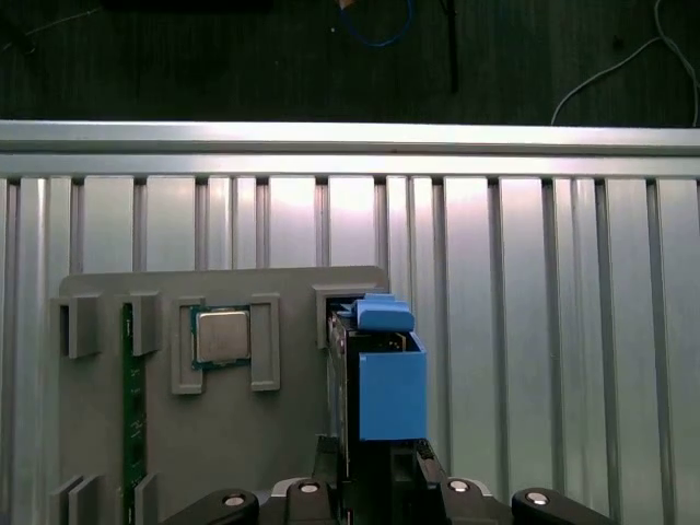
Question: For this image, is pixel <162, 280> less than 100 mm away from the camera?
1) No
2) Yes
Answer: 1

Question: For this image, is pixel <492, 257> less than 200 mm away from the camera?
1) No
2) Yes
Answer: 1

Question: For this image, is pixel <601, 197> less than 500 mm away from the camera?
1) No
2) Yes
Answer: 2

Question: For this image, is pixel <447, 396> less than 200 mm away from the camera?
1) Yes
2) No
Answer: 2

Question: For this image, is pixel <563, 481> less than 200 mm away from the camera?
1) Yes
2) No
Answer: 2

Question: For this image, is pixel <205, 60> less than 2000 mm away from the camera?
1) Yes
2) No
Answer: 1

